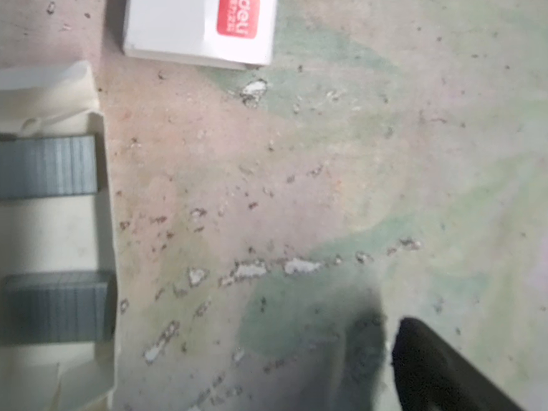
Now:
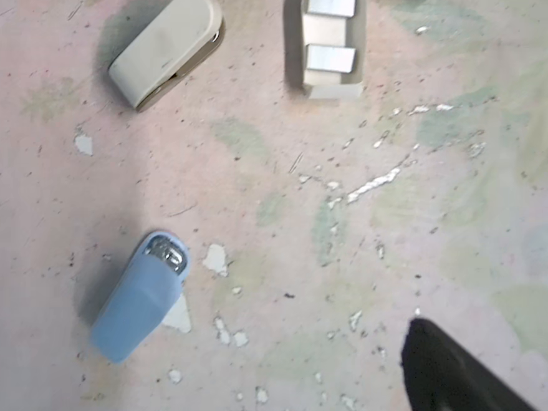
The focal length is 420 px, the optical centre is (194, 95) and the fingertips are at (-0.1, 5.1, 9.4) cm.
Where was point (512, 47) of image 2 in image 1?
[450, 129]
